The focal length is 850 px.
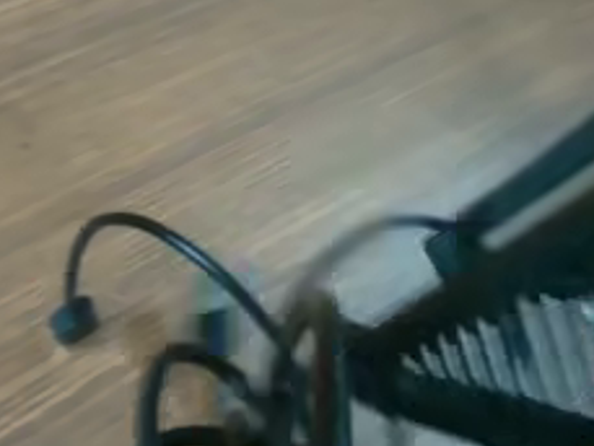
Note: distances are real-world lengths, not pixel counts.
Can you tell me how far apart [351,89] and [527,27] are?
0.360 feet

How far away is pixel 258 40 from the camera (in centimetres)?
34.9

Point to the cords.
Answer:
[141, 421]

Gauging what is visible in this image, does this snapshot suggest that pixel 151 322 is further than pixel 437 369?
Yes

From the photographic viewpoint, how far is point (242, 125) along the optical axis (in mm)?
331

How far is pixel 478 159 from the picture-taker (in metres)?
0.365

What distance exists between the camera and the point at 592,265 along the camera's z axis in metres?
0.139

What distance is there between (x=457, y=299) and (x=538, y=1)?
0.298 metres

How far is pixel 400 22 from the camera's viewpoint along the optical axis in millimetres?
381

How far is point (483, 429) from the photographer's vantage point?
167 millimetres

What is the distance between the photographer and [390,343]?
17.6cm

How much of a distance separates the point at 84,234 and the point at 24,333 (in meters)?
0.040

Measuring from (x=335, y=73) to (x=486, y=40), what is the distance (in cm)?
8.5

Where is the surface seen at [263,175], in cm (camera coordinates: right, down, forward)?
(-1.3, -1.8, 32.6)

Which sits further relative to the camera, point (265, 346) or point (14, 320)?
point (265, 346)

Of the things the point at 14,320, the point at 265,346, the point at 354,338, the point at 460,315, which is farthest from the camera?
the point at 265,346

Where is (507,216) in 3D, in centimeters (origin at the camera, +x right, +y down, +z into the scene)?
(5.9, -0.2, 23.7)

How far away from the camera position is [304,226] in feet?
1.061
